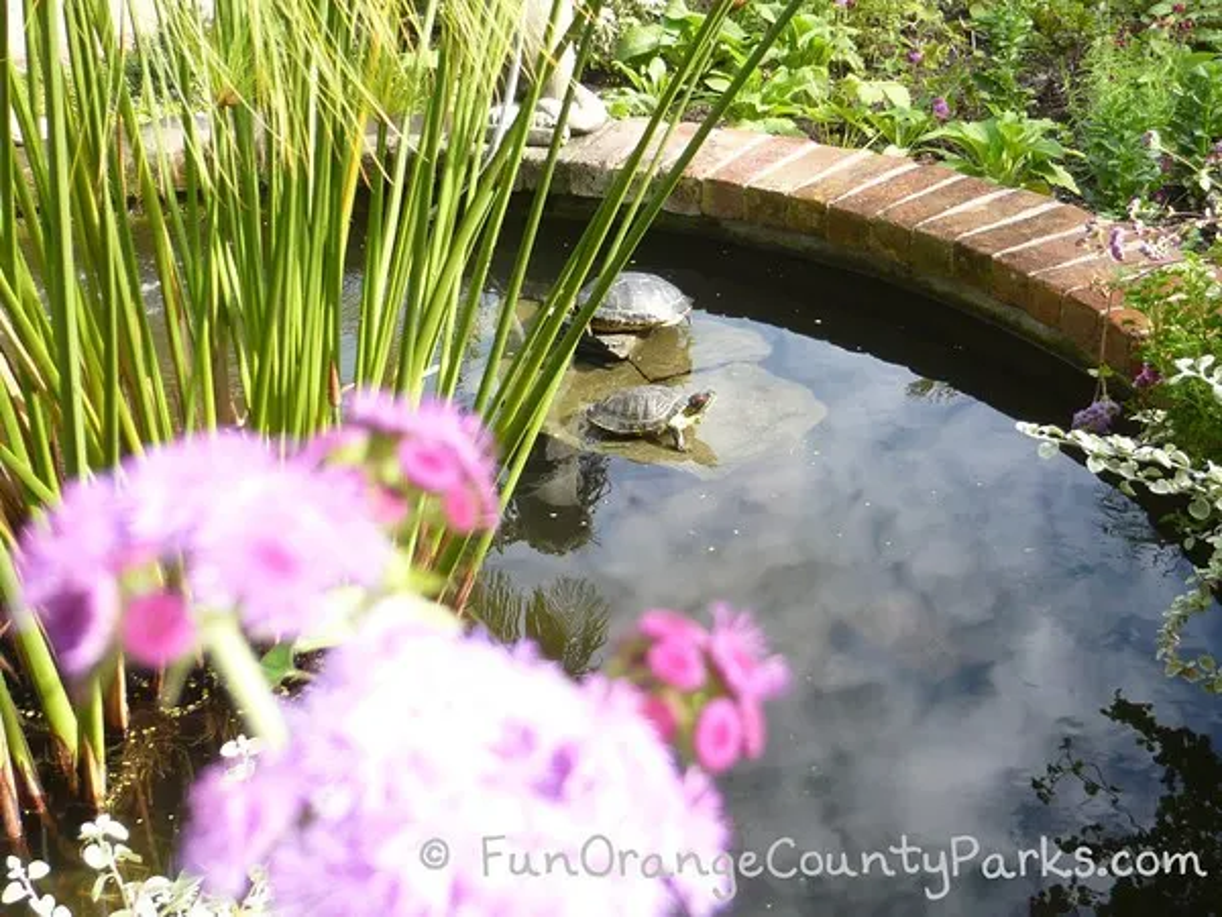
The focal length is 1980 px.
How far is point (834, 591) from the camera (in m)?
2.555
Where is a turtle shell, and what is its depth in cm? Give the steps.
Location: (638, 304)
Opposite edges: (579, 304), (691, 300)
Size in pixels = sqrt((691 - 579)^2 + (304 - 300)^2) = 112 px
Real size ≈ 17.9 cm
Depth = focal length * real size / size in pixels = 1980 * 17.9 / 112 = 316.4 cm
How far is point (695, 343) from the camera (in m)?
3.240
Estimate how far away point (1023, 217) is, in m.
3.265
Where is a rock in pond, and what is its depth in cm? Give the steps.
Location: (715, 437)
Opposite edges: (550, 416), (823, 416)
Size in pixels = 823 - 550 = 273 px
Real size ≈ 40.8 cm
Depth = focal length * real size / size in pixels = 1980 * 40.8 / 273 = 295.9 cm
